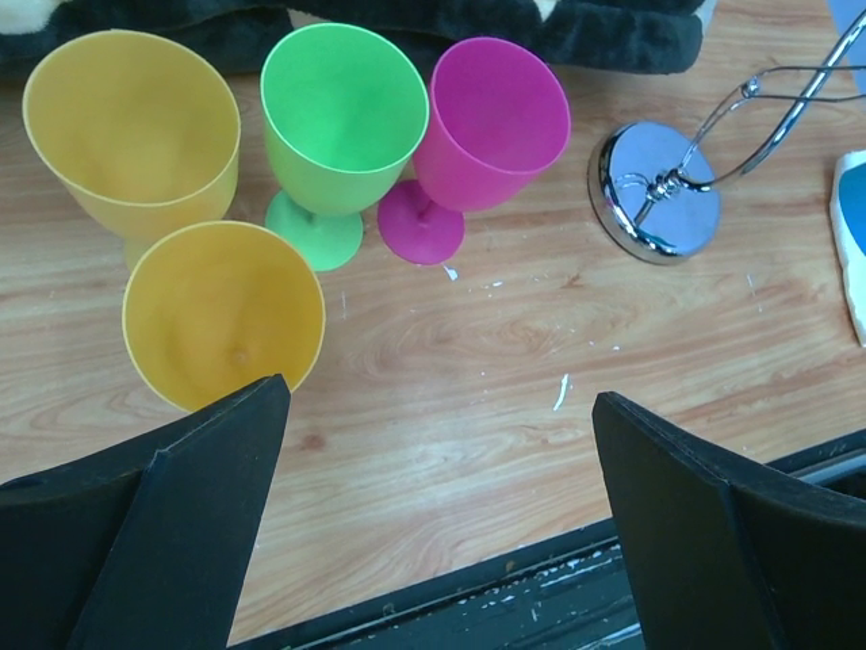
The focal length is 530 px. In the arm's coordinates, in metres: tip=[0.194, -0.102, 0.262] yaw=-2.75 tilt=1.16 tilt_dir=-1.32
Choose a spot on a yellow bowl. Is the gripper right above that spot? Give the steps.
Yellow bowl: pixel (223, 304)
Where the gripper would land: (335, 439)
Error right in the image ≈ -0.077 m
Error up in the image ≈ 0.065 m
Image right, in the arm's axes = (cos(yaw), sin(yaw)) = (cos(-2.75), sin(-2.75)) = (-0.924, -0.382)
Image up, in the arm's axes = (-sin(yaw), cos(yaw)) = (0.382, -0.924)
Move = error right * image right + error up * image up = -0.077 * (-0.924, -0.382) + 0.065 * (0.382, -0.924) = (0.096, -0.031) m
Goal = tip + move = (0.194, -0.102) + (0.096, -0.031) = (0.290, -0.133) m
Length of the move = sqrt(0.096^2 + (-0.031)^2) = 0.101 m
Lined up (within 0.02 m)? 0.101 >= 0.02, so no
